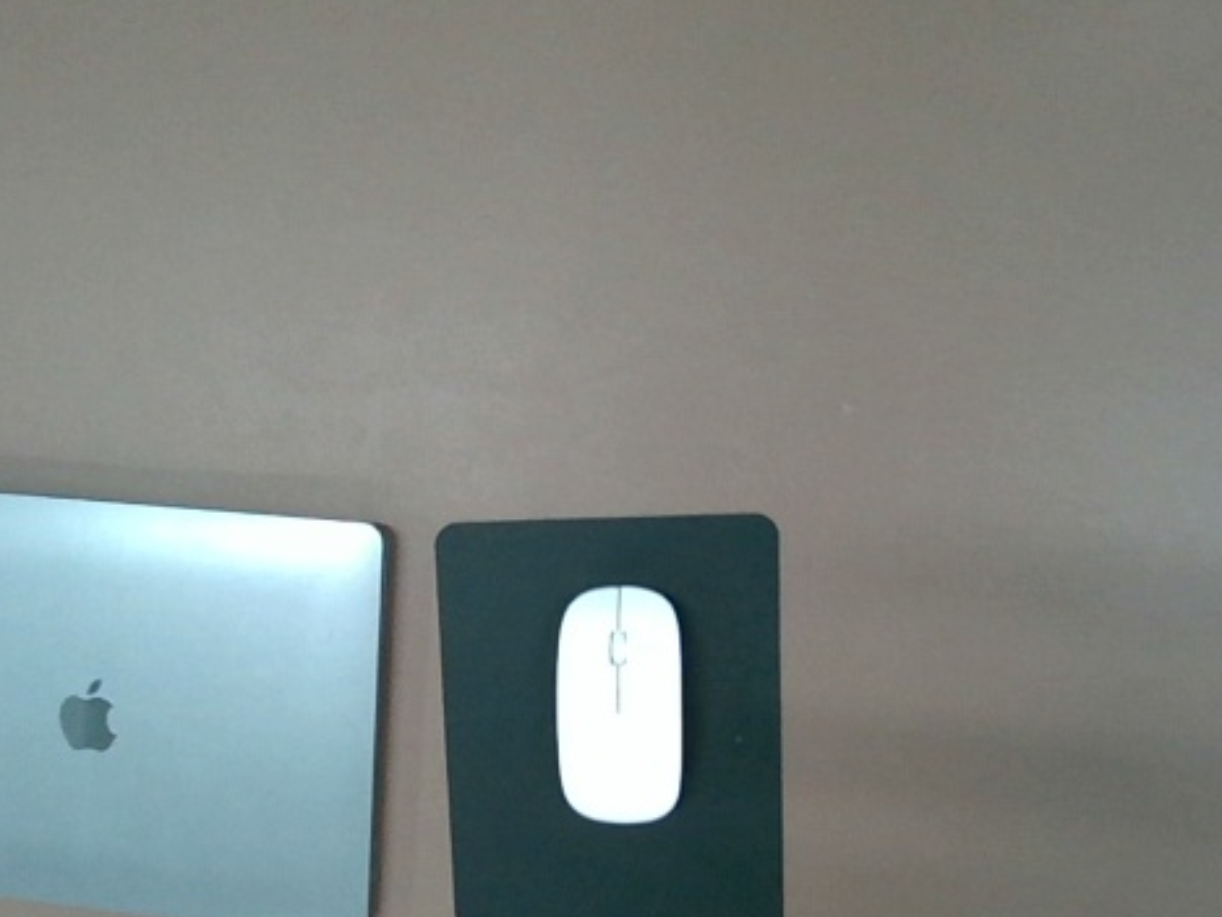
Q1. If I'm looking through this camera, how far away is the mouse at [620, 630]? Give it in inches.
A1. approx. 18.6 inches

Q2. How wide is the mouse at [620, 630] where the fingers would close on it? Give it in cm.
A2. approx. 5.8 centimetres

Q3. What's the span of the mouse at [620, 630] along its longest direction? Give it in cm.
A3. approx. 11.4 centimetres

